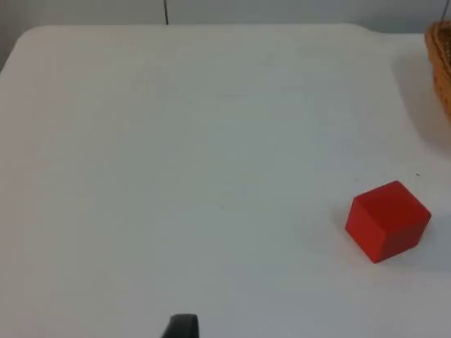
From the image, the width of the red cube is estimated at 6.5 cm.
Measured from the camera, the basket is 61.1 cm away.
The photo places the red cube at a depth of 44.2 cm.
